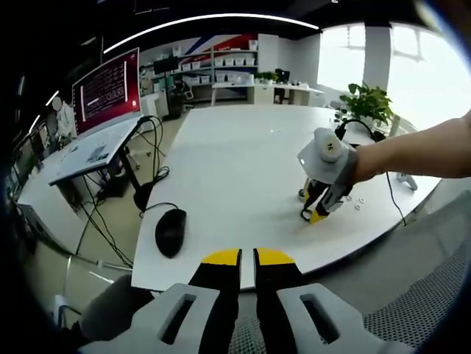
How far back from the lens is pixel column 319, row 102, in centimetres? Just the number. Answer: 306.0
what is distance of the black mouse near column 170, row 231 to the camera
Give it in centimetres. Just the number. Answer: 26.4
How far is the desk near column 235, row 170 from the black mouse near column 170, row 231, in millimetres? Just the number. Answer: 267
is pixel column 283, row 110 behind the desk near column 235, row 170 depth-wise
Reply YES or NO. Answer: YES
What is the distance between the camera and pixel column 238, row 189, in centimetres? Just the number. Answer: 40.3
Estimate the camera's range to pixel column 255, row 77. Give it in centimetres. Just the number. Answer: 323.6
